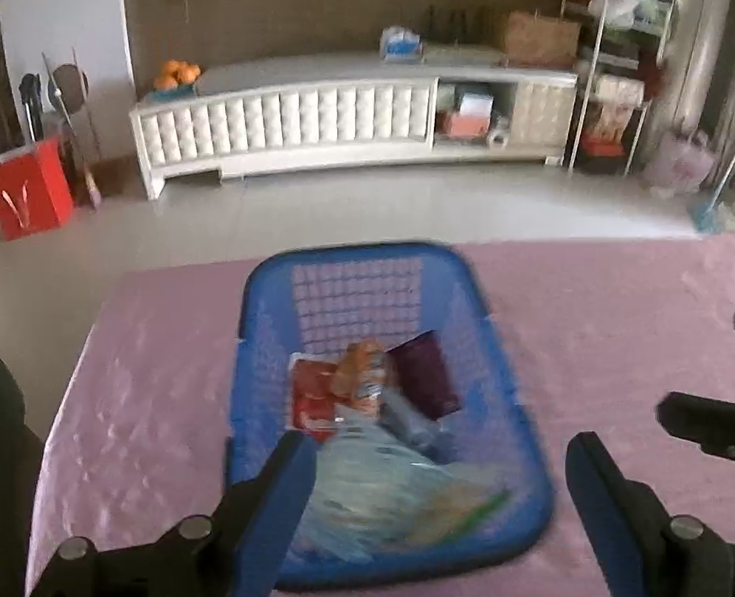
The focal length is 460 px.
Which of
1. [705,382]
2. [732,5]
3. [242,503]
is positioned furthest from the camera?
[732,5]

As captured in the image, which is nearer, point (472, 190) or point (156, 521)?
point (156, 521)

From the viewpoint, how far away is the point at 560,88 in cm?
152.0

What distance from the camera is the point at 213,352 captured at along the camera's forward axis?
0.466 meters

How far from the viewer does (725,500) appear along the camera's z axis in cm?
29.4

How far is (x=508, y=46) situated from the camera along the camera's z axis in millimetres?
1451

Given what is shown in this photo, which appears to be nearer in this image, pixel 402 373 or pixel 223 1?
pixel 402 373

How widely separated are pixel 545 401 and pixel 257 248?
1.125 m

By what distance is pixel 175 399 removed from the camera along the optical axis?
1.380ft

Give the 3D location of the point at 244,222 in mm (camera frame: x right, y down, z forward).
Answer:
(-417, -254, 1475)

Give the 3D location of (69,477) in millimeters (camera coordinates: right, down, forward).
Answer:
(-301, 167, 349)

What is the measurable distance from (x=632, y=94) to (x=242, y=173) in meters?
1.563

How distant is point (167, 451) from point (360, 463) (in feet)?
0.766

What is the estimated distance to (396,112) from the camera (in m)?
1.555

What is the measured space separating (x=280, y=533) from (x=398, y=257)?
306mm

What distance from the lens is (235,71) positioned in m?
1.534

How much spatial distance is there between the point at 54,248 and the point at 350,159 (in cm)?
121.9

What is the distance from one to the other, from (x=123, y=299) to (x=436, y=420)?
1.404ft

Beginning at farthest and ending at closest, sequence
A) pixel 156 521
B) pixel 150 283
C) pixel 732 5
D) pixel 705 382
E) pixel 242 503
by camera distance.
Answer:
pixel 732 5, pixel 150 283, pixel 705 382, pixel 156 521, pixel 242 503

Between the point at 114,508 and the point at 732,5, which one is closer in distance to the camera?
the point at 114,508

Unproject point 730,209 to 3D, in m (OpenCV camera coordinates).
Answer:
(1.600, -0.429, 1.517)

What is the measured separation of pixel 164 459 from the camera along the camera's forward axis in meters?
0.370

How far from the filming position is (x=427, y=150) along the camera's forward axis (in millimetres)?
1661
